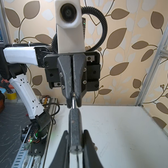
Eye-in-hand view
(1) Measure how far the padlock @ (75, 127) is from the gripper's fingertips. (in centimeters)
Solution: Measured at the fingertips, my distance to the padlock @ (75, 127) is 2.2 cm.
